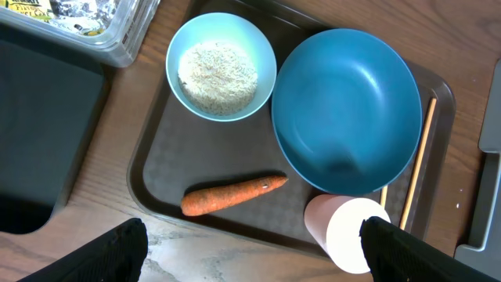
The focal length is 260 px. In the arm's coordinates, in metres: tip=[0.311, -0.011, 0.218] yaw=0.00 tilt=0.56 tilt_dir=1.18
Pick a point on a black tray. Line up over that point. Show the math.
Black tray: at (196, 151)
Going straight down, the gripper lands at: (209, 178)
Gap right in the picture ≈ -0.017 m
Gap up in the picture ≈ 0.034 m
Picture right, in the arm's axes = (cos(yaw), sin(yaw)) = (cos(0.00), sin(0.00)) = (1.000, 0.000)
Picture up, in the arm's axes = (-sin(yaw), cos(yaw)) = (0.000, 1.000)
Move = gap right × picture right + gap up × picture up = -0.017 × (1.000, 0.000) + 0.034 × (0.000, 1.000) = (-0.017, 0.034) m
Target = tip + move = (0.311, -0.011) + (-0.017, 0.034) = (0.294, 0.023) m
Distance to move = √((-0.017)² + 0.034²) = 0.038 m
Lined up already (within 0.02 m)? 0.038 ≥ 0.02, so no
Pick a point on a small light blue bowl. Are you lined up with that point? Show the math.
Small light blue bowl: at (214, 27)
Going straight down, the gripper lands at: (209, 178)
Gap right in the picture ≈ 0.001 m
Gap up in the picture ≈ 0.176 m
Picture right, in the arm's axes = (cos(yaw), sin(yaw)) = (cos(0.00), sin(0.00)) = (1.000, 0.000)
Picture up, in the arm's axes = (-sin(yaw), cos(yaw)) = (0.000, 1.000)
Move = gap right × picture right + gap up × picture up = 0.001 × (1.000, 0.000) + 0.176 × (0.000, 1.000) = (0.001, 0.176) m
Target = tip + move = (0.311, -0.011) + (0.001, 0.176) = (0.312, 0.165) m
Distance to move = √(0.001² + 0.176²) = 0.176 m
Lined up (within 0.02 m)? 0.176 ≥ 0.02, so no
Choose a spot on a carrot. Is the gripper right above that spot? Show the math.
Carrot: at (209, 200)
Going straight down, the gripper lands at: (209, 178)
Gap right in the picture ≈ -0.002 m
Gap up in the picture ≈ -0.021 m
Picture right, in the arm's axes = (cos(yaw), sin(yaw)) = (cos(0.00), sin(0.00)) = (1.000, 0.000)
Picture up, in the arm's axes = (-sin(yaw), cos(yaw)) = (0.000, 1.000)
Move = gap right × picture right + gap up × picture up = -0.002 × (1.000, 0.000) + (-0.021) × (0.000, 1.000) = (-0.002, -0.021) m
Target = tip + move = (0.311, -0.011) + (-0.002, -0.021) = (0.309, -0.032) m
Distance to move = √((-0.002)² + (-0.021)²) = 0.021 m
Lined up (within 0.02 m)? 0.021 ≥ 0.02, so no
